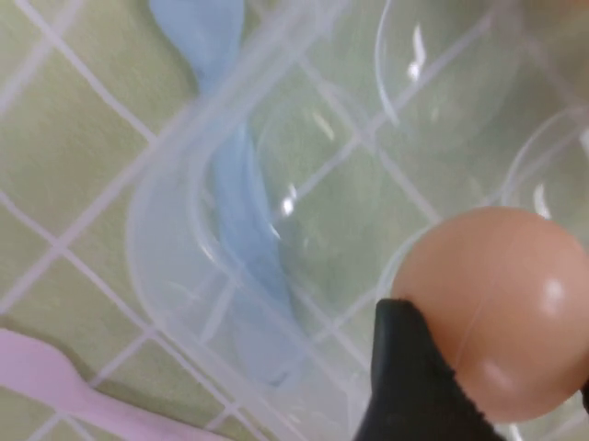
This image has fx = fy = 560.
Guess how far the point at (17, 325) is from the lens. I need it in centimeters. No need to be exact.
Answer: 21 cm
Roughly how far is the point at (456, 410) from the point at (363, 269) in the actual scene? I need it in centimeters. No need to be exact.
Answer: 11 cm
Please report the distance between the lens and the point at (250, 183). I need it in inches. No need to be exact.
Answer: 7 in
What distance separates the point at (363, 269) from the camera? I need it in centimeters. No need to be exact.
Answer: 18 cm
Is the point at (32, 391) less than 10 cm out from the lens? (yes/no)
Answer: no
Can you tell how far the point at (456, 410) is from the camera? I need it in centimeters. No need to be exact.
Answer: 7 cm
